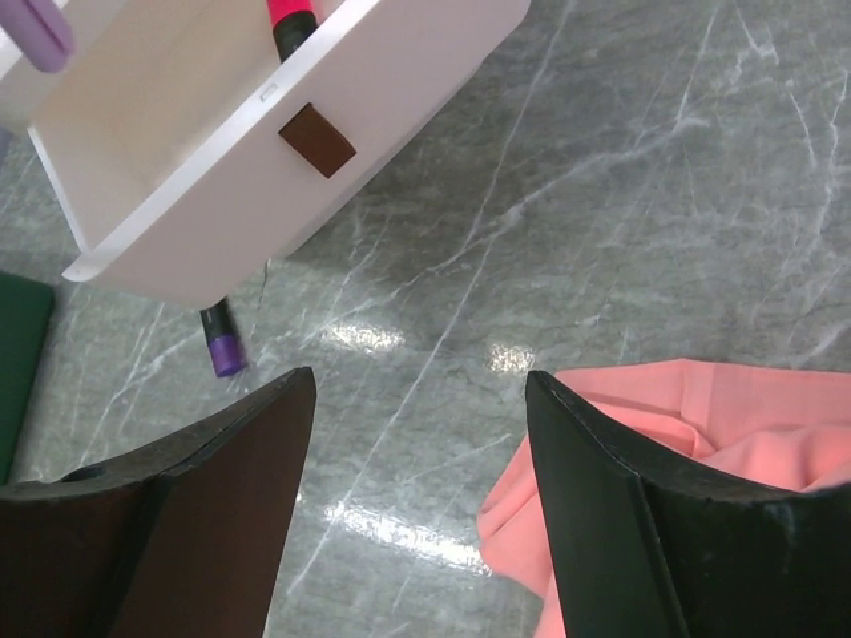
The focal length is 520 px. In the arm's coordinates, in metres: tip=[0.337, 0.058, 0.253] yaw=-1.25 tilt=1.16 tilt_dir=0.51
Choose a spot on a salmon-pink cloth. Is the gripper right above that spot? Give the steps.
Salmon-pink cloth: pixel (692, 425)
Spot straight below the gripper: (565, 420)
Gap right in the picture ≈ 0.079 m
Gap up in the picture ≈ -0.005 m
Picture right, in the arm's axes = (cos(yaw), sin(yaw)) = (cos(-1.25), sin(-1.25)) = (0.315, -0.949)
Picture up, in the arm's axes = (-sin(yaw), cos(yaw)) = (0.949, 0.315)
Move = gap right · picture right + gap up · picture up = 0.079 · (0.315, -0.949) + (-0.005) · (0.949, 0.315) = (0.020, -0.077) m
New position = tip + move = (0.337, 0.058) + (0.020, -0.077) = (0.357, -0.019) m
Length of the move = √(0.020² + (-0.077)²) = 0.080 m
Lined up (within 0.02 m)? 0.080 ≥ 0.02, so no
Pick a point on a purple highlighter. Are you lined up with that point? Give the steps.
Purple highlighter: pixel (222, 343)
Spot straight below the gripper: (565, 420)
Gap right in the picture ≈ -0.301 m
Gap up in the picture ≈ 0.071 m
Picture right, in the arm's axes = (cos(yaw), sin(yaw)) = (cos(-1.25), sin(-1.25)) = (0.315, -0.949)
Picture up, in the arm's axes = (-sin(yaw), cos(yaw)) = (0.949, 0.315)
Move = gap right · picture right + gap up · picture up = -0.301 · (0.315, -0.949) + 0.071 · (0.949, 0.315) = (-0.027, 0.308) m
New position = tip + move = (0.337, 0.058) + (-0.027, 0.308) = (0.310, 0.366) m
Length of the move = √((-0.027)² + 0.308²) = 0.309 m
Lined up (within 0.02 m)? 0.309 ≥ 0.02, so no
